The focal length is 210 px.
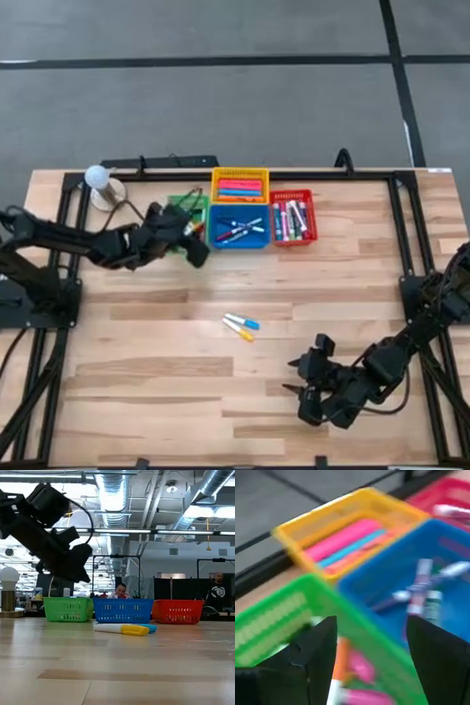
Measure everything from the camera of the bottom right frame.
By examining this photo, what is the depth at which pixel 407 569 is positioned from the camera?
0.843 ft

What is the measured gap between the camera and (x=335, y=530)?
0.988 feet

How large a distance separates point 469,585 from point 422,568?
0.056 metres

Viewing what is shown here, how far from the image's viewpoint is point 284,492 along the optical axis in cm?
227.1

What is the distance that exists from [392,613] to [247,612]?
140 millimetres

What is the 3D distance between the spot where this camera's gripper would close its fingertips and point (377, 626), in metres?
0.051

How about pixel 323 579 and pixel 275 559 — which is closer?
pixel 323 579

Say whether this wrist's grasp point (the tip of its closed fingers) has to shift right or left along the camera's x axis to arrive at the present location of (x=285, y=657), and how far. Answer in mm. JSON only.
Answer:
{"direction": "left", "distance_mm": 31}

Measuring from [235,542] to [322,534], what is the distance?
1741 millimetres

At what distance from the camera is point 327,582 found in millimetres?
191

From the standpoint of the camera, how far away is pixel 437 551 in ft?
0.853

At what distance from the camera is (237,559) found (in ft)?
5.229

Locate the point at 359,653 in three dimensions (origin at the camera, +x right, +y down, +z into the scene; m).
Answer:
(0.006, 0.059, 0.191)

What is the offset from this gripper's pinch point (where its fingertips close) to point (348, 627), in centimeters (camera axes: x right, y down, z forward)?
(-1.5, 1.5, 7.7)

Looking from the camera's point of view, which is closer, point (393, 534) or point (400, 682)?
point (400, 682)

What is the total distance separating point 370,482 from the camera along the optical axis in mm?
2337

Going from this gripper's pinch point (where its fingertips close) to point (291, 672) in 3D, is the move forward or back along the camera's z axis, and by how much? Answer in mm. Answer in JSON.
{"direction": "back", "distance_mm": 59}

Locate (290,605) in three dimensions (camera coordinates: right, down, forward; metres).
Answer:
(-0.058, 0.017, 0.196)

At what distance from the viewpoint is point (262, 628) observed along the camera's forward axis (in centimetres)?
18.8

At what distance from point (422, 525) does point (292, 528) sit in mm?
154

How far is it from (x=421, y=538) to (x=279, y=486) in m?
2.562

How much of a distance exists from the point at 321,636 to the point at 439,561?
22.8cm

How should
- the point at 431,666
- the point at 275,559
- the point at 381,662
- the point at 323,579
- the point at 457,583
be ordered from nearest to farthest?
the point at 431,666 < the point at 381,662 < the point at 323,579 < the point at 457,583 < the point at 275,559

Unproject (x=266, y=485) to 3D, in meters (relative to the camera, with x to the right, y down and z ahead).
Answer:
(-0.979, -1.165, 2.414)

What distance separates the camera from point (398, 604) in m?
0.234

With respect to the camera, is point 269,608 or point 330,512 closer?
point 269,608

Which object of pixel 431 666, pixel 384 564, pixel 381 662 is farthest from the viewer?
pixel 384 564
